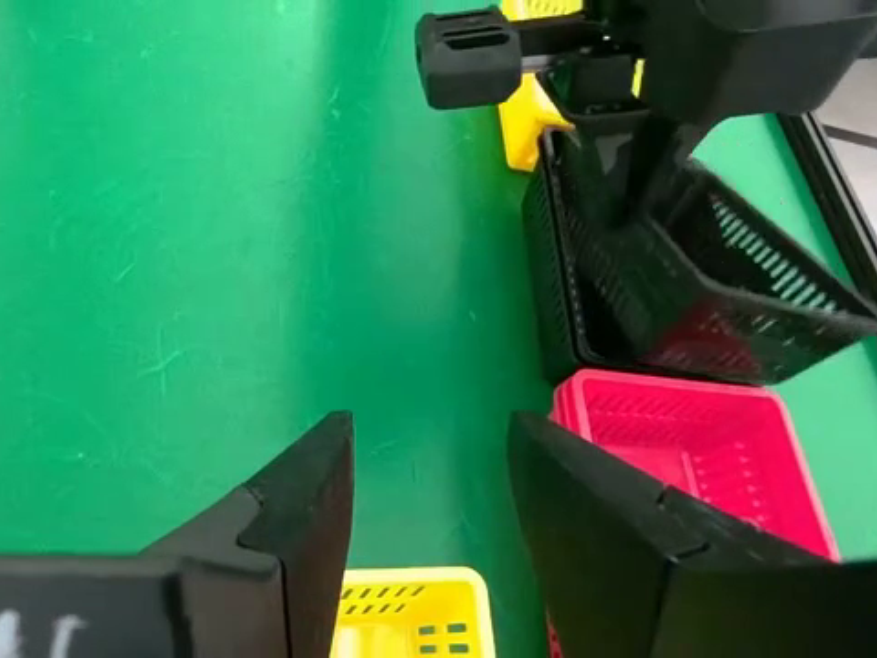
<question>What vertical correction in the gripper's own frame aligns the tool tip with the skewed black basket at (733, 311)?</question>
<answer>down 2.0 cm</answer>
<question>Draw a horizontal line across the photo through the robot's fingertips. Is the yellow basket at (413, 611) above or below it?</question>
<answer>below</answer>
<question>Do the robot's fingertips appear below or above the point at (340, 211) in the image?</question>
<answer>below</answer>
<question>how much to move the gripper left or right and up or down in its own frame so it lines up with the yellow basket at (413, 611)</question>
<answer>right 0.4 cm, down 13.0 cm</answer>
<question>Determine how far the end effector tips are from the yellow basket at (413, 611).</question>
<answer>15.4 cm</answer>
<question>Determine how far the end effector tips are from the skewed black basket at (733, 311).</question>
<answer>18.7 cm</answer>
